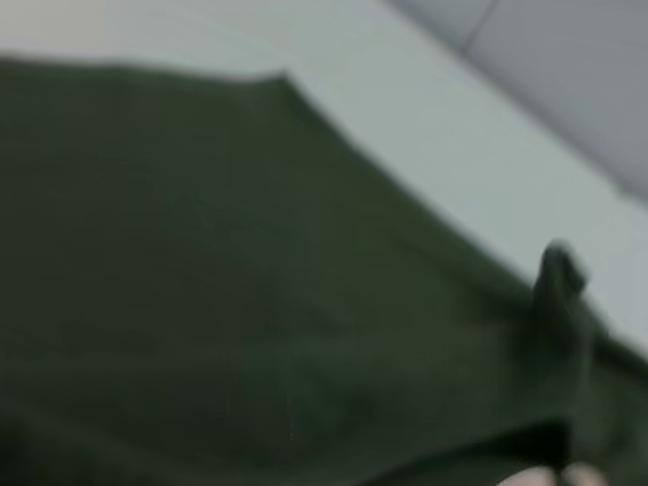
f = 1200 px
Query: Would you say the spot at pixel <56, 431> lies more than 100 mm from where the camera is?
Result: yes
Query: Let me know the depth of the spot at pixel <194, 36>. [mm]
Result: 737 mm
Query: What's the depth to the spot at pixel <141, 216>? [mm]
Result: 501 mm
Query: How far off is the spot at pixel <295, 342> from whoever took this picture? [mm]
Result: 477 mm
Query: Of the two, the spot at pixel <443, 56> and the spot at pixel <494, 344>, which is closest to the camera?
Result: the spot at pixel <494, 344>
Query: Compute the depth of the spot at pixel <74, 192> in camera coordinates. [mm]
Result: 489 mm
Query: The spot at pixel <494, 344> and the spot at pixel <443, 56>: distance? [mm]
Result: 498 mm
